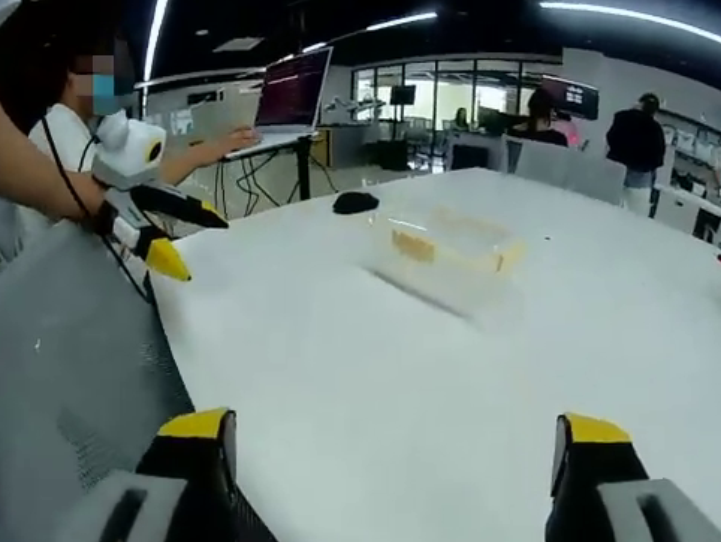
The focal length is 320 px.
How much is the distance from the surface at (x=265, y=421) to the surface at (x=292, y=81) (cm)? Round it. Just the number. 87
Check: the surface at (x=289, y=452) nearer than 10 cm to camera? no
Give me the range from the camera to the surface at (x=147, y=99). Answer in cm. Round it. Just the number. 438
